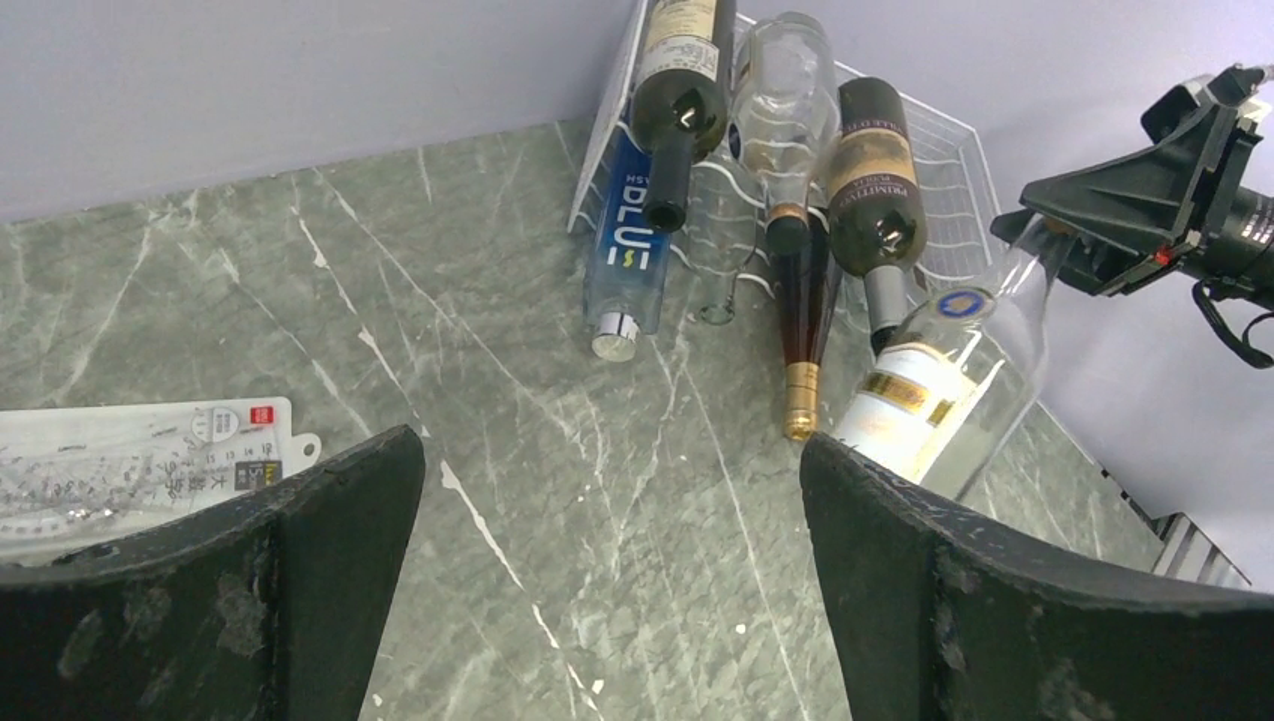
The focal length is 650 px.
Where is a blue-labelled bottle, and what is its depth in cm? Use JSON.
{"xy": [625, 274], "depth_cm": 48.4}
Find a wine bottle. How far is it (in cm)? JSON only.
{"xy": [682, 75], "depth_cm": 46.1}
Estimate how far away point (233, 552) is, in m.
0.080
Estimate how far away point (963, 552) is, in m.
0.078
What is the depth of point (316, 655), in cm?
10.0
